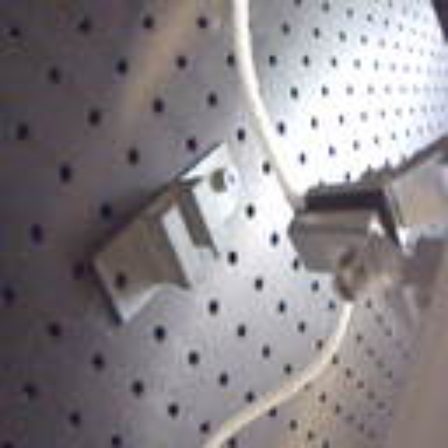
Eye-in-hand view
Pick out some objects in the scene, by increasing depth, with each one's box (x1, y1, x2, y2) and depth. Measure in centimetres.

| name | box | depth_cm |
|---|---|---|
| metal clamp block | [94, 144, 242, 322] | 16.7 |
| silver screw | [220, 164, 242, 189] | 20.4 |

